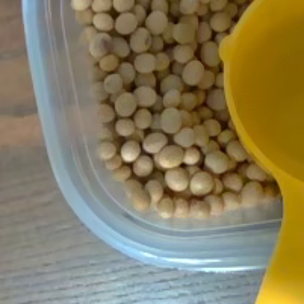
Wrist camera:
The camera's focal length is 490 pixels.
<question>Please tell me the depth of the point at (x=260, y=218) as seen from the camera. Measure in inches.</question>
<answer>5.7 in</answer>
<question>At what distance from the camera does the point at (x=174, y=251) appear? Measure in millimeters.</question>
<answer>141 mm</answer>
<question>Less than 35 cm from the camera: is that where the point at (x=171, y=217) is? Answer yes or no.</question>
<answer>yes</answer>
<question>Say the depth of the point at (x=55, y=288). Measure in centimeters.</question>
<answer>21.7 cm</answer>
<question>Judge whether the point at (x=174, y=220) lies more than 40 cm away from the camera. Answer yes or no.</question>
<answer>no</answer>
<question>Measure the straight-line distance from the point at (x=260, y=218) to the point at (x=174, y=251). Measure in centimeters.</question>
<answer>2.7 cm</answer>
